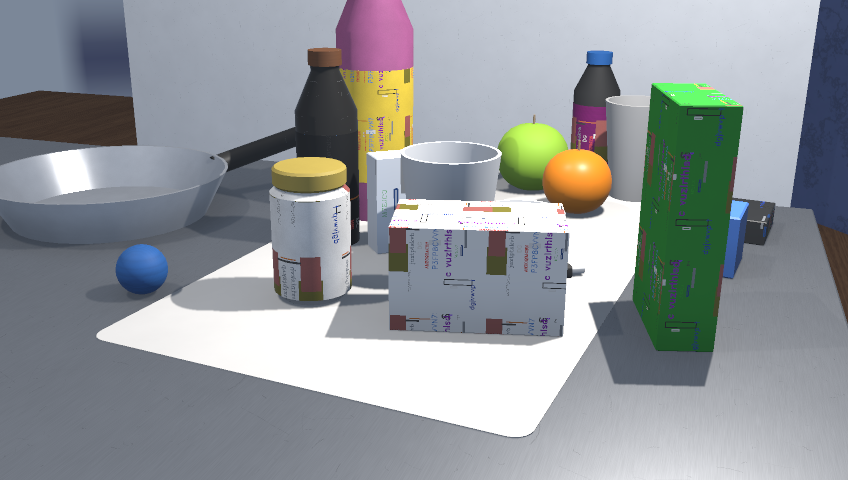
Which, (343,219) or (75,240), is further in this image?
(75,240)

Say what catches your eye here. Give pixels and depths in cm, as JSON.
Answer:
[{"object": "jar", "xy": [311, 230], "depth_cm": 65.6}]

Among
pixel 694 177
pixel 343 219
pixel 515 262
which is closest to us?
pixel 694 177

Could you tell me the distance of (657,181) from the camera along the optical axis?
616mm

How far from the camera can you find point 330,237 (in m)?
0.663

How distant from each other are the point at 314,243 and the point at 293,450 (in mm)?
206

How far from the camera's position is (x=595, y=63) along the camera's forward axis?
1.014m

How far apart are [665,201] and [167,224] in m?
0.479

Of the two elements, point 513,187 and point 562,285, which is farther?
point 513,187

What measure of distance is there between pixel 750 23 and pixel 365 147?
670 mm

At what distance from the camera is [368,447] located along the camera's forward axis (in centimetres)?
49.2

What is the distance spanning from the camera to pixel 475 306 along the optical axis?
627mm

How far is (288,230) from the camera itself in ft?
2.160

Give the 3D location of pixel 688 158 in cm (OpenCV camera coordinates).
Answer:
(17.0, -5.2, 56.6)

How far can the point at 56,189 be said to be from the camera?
957 mm

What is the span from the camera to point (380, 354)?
1.972ft

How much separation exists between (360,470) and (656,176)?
0.980 feet

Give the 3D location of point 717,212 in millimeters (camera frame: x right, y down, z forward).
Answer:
(192, -18, 576)
